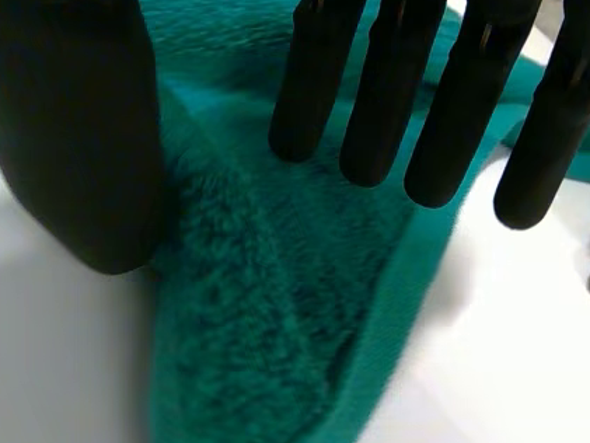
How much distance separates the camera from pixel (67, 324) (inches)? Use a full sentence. The distance from the camera to pixel (67, 324) comes out to 4.1 inches.
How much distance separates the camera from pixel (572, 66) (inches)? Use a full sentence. The distance from the camera to pixel (572, 66) comes out to 4.3 inches.
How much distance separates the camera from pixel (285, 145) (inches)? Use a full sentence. The distance from the camera to pixel (285, 145) comes out to 5.6 inches.
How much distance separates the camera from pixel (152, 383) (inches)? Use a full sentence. The distance from the camera to pixel (152, 383) comes out to 4.1 inches.
